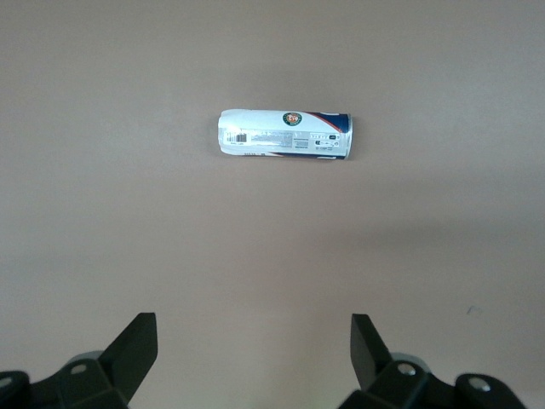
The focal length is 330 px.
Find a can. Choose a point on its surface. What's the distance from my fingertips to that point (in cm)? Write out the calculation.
Where the fingertips would meet: pixel (254, 333), depth ≈ 16.4 cm
Can: pixel (249, 132), depth ≈ 51.8 cm
Ahead = object depth - fingertip depth = 51.8 - 16.4 = 35.4 cm
Right of the fingertips ≈ -3.1 cm
Down from the fingertips ≈ -18.1 cm
Distance = √(ahead² + right² + down²) = √(35.4² + (-3.1)² + (-18.1)²) = 39.9 cm
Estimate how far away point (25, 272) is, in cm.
64.6
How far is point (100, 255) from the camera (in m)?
0.634
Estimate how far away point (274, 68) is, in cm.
56.9
